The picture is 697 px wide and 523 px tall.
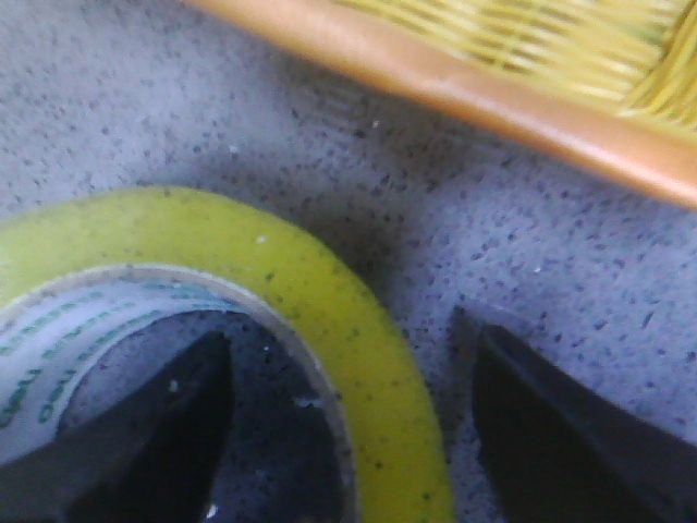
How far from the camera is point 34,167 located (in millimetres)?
154

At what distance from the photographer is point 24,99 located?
16.0cm

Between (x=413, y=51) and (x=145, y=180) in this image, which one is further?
(x=145, y=180)

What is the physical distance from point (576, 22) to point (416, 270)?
0.084 meters

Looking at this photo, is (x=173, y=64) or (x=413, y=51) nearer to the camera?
(x=413, y=51)

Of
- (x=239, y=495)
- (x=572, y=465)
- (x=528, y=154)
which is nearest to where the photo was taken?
(x=572, y=465)

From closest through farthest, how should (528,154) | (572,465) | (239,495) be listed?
(572,465)
(239,495)
(528,154)

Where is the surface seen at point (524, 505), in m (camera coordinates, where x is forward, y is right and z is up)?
(0.090, 0.029, -0.044)

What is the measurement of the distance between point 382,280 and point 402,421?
58mm

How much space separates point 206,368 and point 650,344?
0.108 metres

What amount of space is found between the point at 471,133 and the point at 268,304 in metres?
0.088

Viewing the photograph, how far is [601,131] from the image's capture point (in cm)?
8.2

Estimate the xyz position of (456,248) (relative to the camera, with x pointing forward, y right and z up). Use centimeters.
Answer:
(14.3, 2.9, -0.2)

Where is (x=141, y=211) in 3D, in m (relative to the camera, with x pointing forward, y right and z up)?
(0.097, -0.037, 0.005)

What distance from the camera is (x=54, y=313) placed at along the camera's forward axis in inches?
4.07

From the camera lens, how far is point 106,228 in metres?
0.097

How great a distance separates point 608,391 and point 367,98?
10.0cm

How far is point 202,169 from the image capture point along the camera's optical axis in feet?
0.498

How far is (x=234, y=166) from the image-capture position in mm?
152

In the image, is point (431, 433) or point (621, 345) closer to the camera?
point (431, 433)

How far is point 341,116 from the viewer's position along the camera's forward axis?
155 mm

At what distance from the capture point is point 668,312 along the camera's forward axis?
13.7 cm
